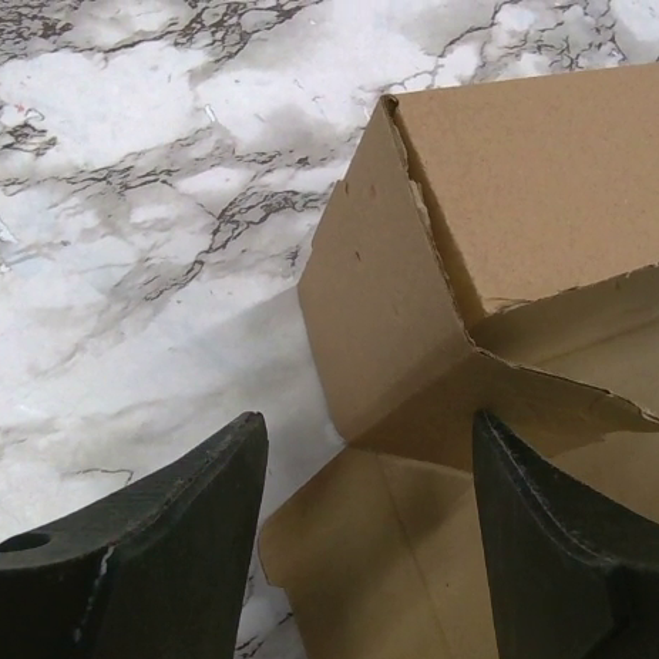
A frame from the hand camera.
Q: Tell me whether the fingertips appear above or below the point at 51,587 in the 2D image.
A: above
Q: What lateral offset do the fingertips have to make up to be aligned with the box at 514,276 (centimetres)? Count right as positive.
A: 3.1
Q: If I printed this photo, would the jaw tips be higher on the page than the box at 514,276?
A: no
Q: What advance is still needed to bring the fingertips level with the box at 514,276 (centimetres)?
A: 0.8
